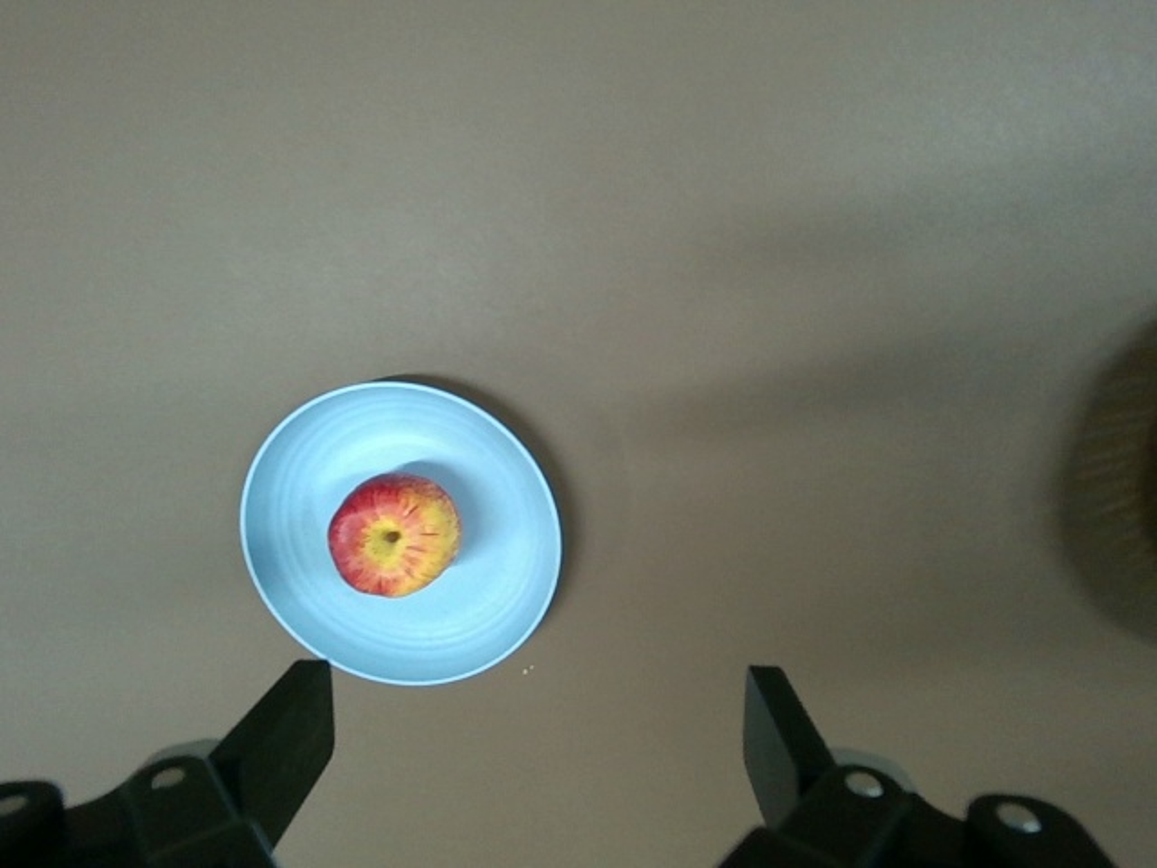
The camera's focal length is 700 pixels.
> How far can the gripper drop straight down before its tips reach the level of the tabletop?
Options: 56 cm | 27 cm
27 cm
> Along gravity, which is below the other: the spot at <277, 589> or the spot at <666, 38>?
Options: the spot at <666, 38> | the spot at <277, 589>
the spot at <666, 38>
